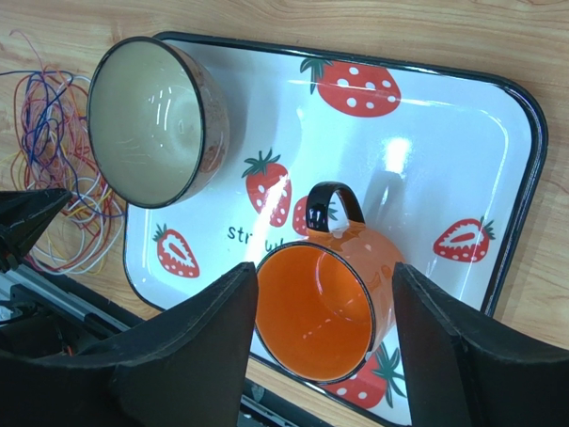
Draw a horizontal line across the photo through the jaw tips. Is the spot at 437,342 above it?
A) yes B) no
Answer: B
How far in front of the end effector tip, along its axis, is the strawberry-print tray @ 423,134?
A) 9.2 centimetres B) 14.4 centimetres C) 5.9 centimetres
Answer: B
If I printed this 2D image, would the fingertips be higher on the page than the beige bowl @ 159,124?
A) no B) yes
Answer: A
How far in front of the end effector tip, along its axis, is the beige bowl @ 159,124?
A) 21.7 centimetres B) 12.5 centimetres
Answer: A
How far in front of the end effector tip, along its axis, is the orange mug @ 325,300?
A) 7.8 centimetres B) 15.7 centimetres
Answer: A
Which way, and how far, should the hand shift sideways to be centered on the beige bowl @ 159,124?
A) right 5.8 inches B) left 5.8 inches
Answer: B
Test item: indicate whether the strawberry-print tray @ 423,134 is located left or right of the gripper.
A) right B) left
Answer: A
